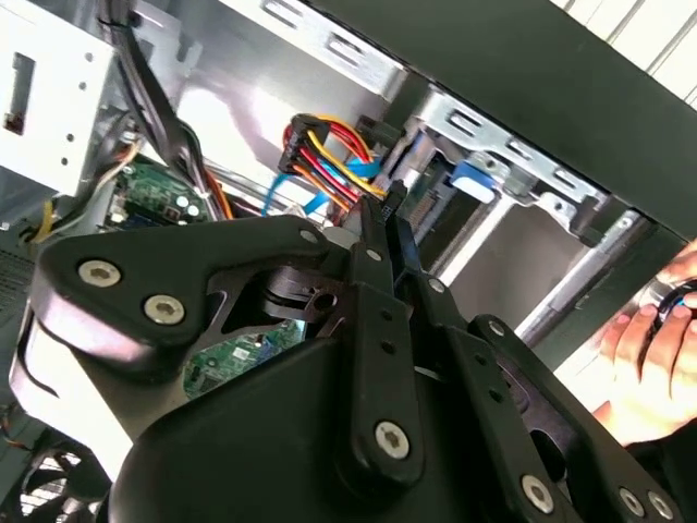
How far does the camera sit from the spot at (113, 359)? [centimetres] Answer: About 6.6 cm from the camera.
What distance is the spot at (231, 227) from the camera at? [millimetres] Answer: Approximately 100 mm.
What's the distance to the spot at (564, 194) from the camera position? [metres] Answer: The depth is 0.172 m.
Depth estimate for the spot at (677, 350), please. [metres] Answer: About 0.359 m.
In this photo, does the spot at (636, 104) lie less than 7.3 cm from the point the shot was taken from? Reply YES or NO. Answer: NO.
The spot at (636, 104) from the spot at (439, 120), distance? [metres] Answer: They're about 0.065 m apart.
